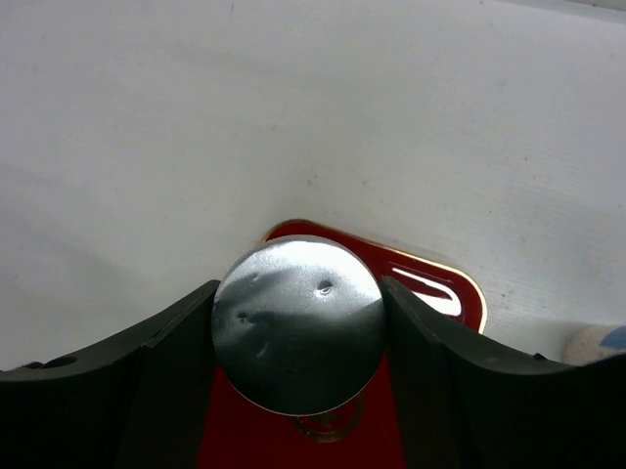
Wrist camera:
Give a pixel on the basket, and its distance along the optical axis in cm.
This photo doesn't show any basket.

